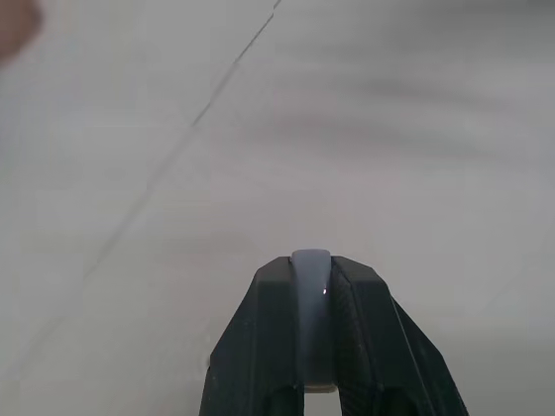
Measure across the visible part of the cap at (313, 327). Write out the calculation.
Real span ≈ 3.1 cm
Endpoints: (310, 250), (316, 392)
Span in the image = √((316 - 310)² + (392 - 250)²) = 142 px
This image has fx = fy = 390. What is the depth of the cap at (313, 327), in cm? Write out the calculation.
Distance from the camera = focal length · real span / span in the image = 390 · 3.1 / 142 = 8.5 cm
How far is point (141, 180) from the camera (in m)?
0.224
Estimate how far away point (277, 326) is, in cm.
6.6
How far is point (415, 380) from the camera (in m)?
0.060
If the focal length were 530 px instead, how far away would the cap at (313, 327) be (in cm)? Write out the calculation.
Distance from the camera = focal length · real span / span in the image = 530 · 3.1 / 142 = 11.6 cm
